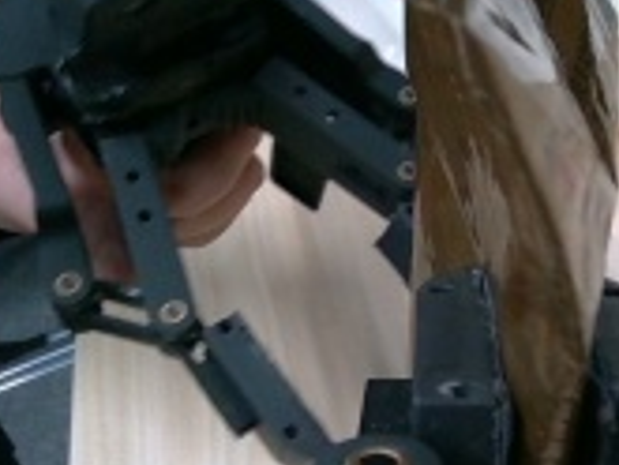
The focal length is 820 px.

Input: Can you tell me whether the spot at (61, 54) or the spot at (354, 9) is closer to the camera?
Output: the spot at (61, 54)
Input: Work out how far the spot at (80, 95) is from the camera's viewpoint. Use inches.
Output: 7.9 inches
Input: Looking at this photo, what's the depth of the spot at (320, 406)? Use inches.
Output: 10.9 inches
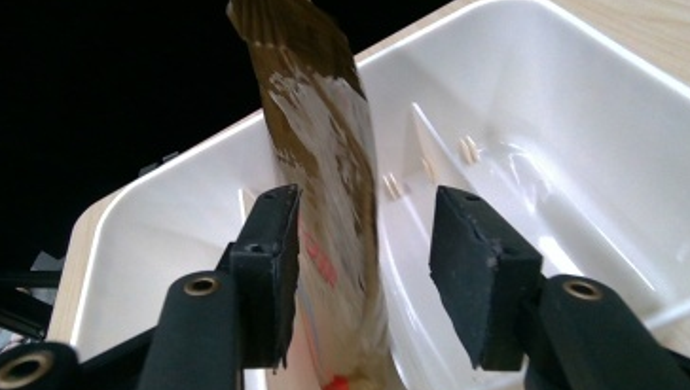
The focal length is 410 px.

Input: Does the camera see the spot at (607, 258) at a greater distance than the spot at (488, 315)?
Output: yes
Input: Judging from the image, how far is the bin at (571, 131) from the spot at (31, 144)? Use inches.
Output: 45.9 inches
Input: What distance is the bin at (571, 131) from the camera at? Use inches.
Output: 7.8 inches
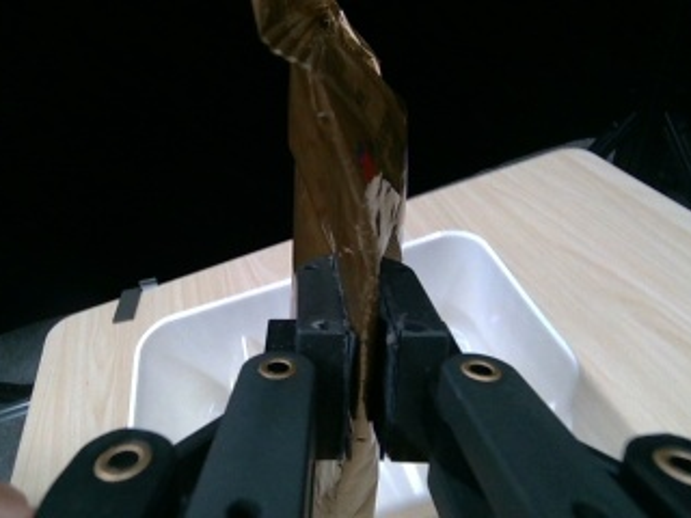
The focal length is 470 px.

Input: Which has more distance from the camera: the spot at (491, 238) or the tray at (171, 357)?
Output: the spot at (491, 238)
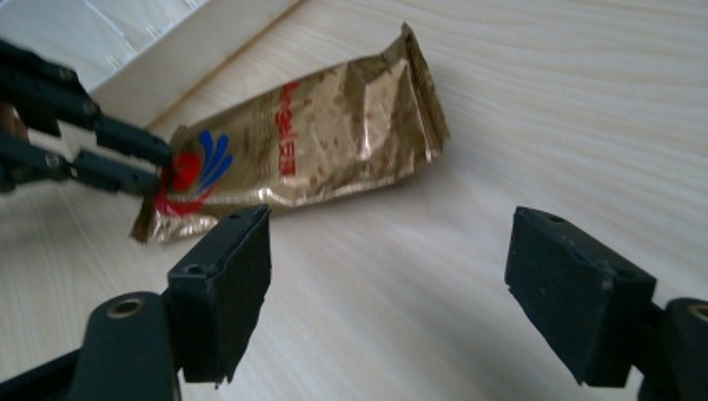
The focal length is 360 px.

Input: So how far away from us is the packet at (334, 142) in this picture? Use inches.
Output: 7.4 inches
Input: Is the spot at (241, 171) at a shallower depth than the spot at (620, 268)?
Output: no
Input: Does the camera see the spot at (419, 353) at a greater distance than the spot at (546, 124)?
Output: no
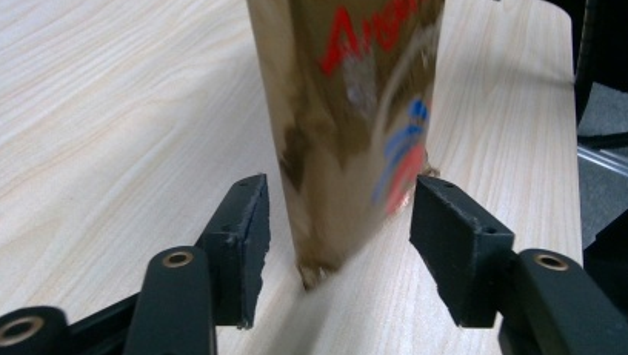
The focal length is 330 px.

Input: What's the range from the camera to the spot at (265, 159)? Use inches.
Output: 7.1 inches
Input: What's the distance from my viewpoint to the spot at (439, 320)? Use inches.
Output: 5.8 inches
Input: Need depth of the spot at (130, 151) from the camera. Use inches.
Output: 6.7 inches
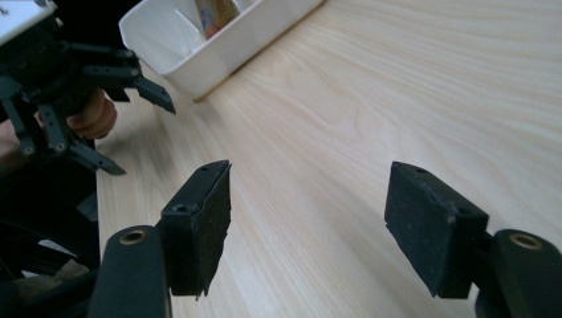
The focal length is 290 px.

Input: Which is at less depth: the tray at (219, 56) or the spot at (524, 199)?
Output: the spot at (524, 199)
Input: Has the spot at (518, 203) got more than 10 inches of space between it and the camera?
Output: no
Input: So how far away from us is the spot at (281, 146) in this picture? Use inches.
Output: 9.4 inches
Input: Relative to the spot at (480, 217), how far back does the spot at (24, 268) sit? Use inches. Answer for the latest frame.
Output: 45.6 inches
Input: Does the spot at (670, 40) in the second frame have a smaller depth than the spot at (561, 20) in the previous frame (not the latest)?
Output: yes
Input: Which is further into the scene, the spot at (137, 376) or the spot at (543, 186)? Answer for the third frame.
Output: the spot at (543, 186)
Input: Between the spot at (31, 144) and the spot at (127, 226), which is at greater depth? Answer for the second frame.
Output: the spot at (31, 144)
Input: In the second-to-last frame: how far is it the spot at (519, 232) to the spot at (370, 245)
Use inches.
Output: 3.4 inches
